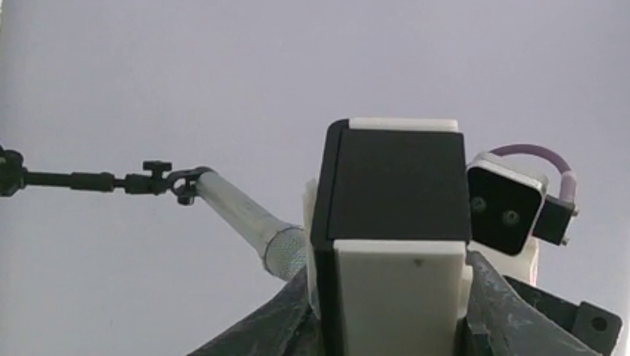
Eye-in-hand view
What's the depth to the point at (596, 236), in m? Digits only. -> 0.958
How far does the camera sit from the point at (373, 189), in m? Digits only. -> 0.099
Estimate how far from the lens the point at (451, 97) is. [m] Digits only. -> 0.930
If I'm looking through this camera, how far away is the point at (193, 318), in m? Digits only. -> 0.888
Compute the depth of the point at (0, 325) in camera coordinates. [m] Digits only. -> 0.848
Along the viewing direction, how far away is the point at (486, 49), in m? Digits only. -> 0.935
